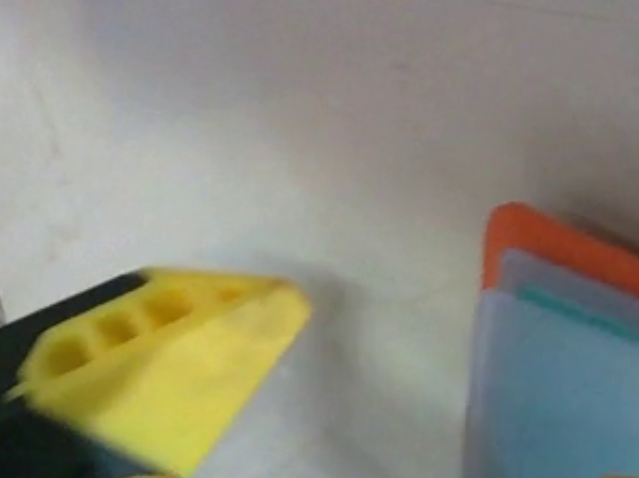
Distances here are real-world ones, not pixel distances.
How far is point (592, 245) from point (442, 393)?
7.9cm

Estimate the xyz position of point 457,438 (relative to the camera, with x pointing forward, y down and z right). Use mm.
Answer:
(206, 49, 34)

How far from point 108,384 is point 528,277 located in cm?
9.9

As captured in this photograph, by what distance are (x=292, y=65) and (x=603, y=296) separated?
103 millimetres

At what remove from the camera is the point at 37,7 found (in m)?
0.323

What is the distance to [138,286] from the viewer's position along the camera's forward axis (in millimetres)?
203

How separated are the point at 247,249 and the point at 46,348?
3.25 inches

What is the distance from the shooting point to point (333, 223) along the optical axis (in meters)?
0.213

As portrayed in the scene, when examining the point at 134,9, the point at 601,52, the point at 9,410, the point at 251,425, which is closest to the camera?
the point at 601,52

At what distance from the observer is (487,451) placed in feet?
0.512

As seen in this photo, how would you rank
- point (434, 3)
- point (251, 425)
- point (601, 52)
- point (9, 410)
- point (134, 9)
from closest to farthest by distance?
point (601, 52)
point (434, 3)
point (9, 410)
point (134, 9)
point (251, 425)

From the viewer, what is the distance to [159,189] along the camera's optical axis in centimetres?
29.6

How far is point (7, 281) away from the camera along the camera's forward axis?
56.1cm

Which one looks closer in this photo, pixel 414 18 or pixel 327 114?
pixel 414 18

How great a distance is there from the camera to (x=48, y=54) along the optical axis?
33.5cm

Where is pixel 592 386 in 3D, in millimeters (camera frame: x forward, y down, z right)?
(132, 23, 44)

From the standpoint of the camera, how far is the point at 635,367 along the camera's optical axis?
12.4 centimetres

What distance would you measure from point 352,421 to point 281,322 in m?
0.058

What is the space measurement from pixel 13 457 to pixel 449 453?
0.102m

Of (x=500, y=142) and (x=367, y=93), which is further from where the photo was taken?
(x=367, y=93)

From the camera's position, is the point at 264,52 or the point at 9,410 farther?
the point at 264,52

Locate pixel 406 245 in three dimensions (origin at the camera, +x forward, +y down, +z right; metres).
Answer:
(0.192, 0.001, 0.020)

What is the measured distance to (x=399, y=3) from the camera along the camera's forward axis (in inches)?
6.41
